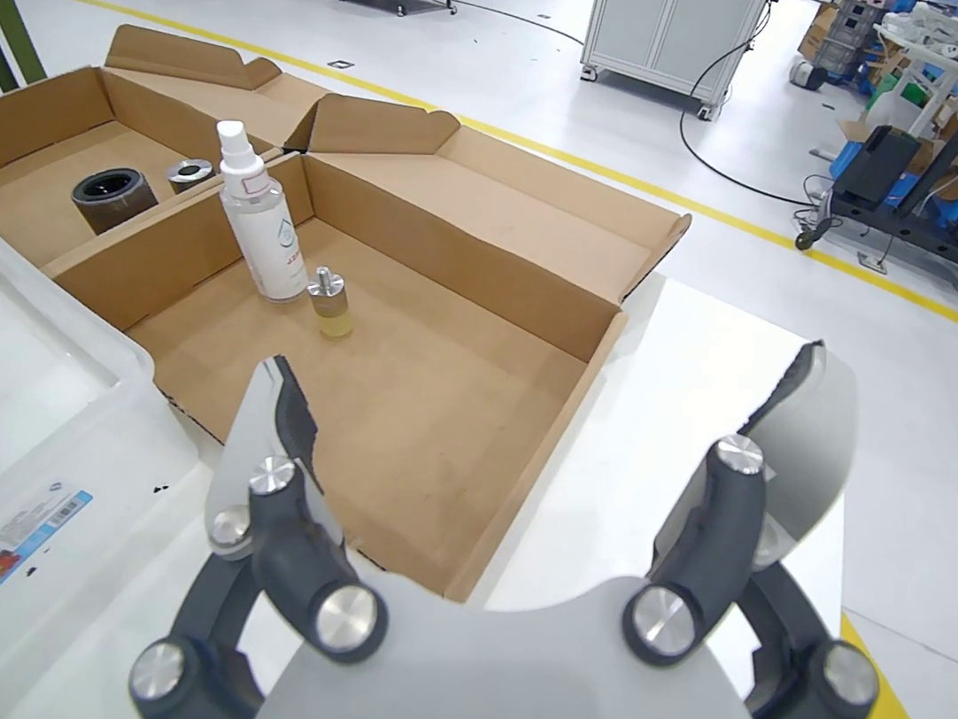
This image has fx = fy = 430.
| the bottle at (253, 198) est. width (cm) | 4.1 |
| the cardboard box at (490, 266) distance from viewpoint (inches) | 13.9 |
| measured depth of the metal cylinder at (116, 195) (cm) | 30.6 |
